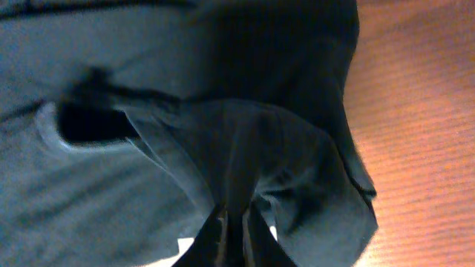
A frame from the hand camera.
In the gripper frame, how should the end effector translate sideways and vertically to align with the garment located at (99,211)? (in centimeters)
8.4 centimeters to the left, 3.5 centimeters down
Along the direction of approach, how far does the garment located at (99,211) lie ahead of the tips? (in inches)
Around 1.6 inches
